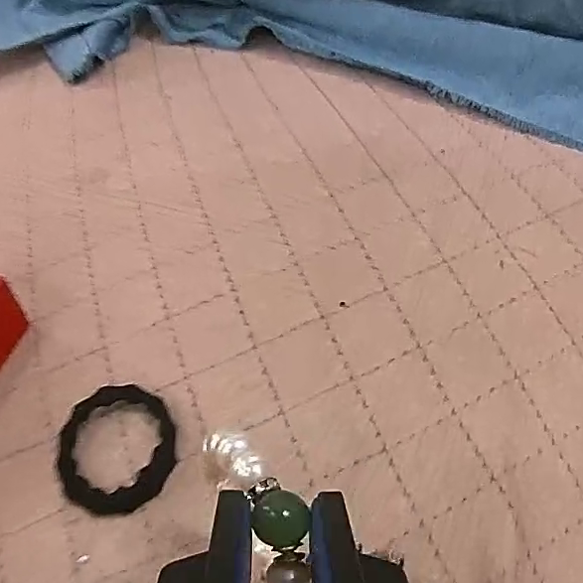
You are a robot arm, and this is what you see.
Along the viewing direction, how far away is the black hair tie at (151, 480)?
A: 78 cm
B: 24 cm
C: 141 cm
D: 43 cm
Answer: B
